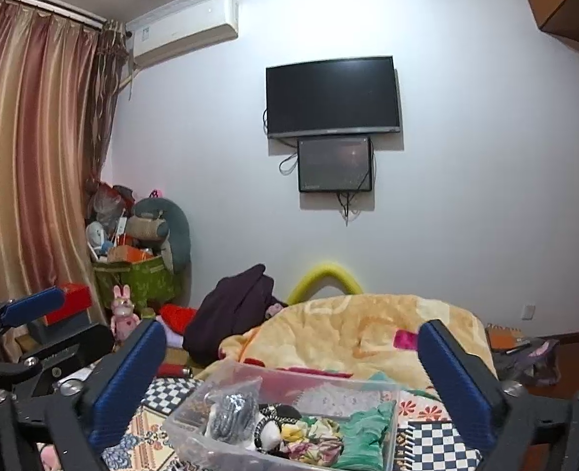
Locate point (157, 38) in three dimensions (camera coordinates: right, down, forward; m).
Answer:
(-0.940, -1.408, 1.710)

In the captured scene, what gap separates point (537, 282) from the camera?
1.366 metres

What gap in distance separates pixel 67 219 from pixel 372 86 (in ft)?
6.443

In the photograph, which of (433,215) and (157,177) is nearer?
(433,215)

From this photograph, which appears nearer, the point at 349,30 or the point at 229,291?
the point at 229,291

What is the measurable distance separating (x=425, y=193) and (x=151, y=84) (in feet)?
6.605

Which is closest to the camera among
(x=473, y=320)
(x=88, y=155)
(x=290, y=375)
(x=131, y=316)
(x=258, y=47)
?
(x=290, y=375)

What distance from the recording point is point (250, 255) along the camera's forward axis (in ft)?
6.103

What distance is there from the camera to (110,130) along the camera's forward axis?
2016mm

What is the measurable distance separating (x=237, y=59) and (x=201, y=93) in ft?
1.078

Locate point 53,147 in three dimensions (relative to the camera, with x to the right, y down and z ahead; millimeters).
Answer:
(-1505, -566, 1465)

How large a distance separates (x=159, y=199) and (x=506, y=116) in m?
2.213

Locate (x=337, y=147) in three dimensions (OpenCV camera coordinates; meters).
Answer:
(0.251, -0.458, 1.551)

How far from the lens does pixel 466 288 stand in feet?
4.958

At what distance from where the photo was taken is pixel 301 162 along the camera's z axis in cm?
161.7

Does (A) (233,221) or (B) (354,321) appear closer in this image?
(B) (354,321)

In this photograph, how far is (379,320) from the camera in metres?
0.872

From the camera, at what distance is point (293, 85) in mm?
1567

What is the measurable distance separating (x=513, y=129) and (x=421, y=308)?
125.2 centimetres

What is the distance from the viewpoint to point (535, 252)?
1.351 metres

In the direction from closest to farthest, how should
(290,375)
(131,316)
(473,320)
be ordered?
(290,375)
(473,320)
(131,316)

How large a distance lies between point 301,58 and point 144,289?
1.625 meters

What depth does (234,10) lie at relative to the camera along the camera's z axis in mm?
1605
